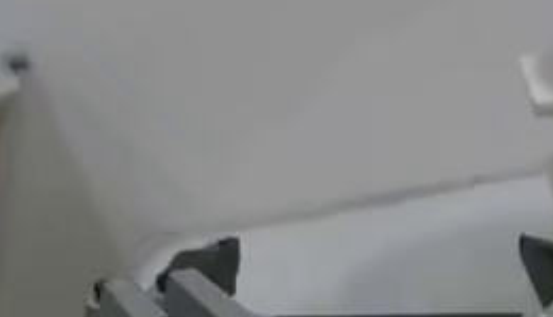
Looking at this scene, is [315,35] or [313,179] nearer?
[315,35]

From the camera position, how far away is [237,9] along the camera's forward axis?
26.08 inches

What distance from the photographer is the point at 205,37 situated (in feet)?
2.223

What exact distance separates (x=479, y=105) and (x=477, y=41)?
0.062 metres

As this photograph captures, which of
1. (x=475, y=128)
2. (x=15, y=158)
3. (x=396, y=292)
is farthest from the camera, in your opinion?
(x=15, y=158)

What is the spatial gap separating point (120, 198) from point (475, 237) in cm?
37.0

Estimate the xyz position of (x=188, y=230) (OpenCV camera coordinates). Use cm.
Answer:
(-9.0, 7.3, 75.1)

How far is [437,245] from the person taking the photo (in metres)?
0.591

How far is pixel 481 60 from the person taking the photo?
0.638m

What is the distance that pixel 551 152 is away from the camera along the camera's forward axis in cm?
65.5

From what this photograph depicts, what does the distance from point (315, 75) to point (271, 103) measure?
0.053 meters

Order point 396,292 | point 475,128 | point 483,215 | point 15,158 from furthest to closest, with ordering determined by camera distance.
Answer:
point 15,158
point 475,128
point 483,215
point 396,292

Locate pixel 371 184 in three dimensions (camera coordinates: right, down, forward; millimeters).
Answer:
(96, 25, 700)

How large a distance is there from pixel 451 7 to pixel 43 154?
440mm

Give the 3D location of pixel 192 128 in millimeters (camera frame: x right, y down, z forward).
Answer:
(-82, -31, 713)

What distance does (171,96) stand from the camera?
27.75 inches

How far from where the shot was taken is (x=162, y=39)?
0.686m

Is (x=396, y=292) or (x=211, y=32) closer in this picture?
(x=396, y=292)

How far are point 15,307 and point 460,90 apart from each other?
0.540 meters

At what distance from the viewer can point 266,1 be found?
65.5 centimetres

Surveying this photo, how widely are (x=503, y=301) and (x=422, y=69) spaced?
0.245 meters

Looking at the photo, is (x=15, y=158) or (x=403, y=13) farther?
(x=15, y=158)

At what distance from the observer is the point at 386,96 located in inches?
26.22
